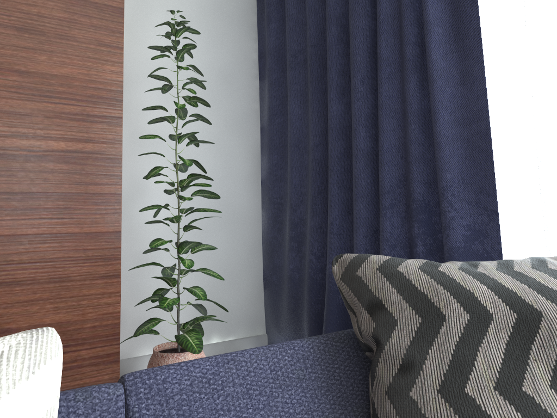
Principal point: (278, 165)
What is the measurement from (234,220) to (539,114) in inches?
72.1

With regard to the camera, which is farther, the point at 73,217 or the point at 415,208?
the point at 415,208

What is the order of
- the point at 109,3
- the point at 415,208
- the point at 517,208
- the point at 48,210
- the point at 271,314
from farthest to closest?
the point at 271,314 → the point at 415,208 → the point at 517,208 → the point at 109,3 → the point at 48,210

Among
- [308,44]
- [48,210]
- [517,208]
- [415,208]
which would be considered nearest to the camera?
[48,210]

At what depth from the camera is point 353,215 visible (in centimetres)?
229

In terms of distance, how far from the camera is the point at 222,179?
2950 millimetres

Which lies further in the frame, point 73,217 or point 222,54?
point 222,54

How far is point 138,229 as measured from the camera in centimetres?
264

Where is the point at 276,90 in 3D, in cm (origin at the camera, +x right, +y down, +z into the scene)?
(-2, -47, 298)

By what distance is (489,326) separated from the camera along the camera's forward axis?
77 cm

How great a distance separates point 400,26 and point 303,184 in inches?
39.7

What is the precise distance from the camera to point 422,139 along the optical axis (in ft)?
6.75

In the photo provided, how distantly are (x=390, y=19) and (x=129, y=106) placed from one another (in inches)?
57.7

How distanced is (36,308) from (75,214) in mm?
292

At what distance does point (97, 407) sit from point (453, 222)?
5.13ft

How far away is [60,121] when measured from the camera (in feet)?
4.91

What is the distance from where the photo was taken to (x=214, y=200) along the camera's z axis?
2905 mm

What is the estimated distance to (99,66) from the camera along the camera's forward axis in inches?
62.2

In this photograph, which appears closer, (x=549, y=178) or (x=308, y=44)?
(x=549, y=178)

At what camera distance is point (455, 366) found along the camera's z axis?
735 mm

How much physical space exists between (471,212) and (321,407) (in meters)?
1.27

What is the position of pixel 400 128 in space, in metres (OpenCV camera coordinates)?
(0.54, -0.17, 2.15)

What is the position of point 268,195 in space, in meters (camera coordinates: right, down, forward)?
(-0.06, 0.18, 2.99)
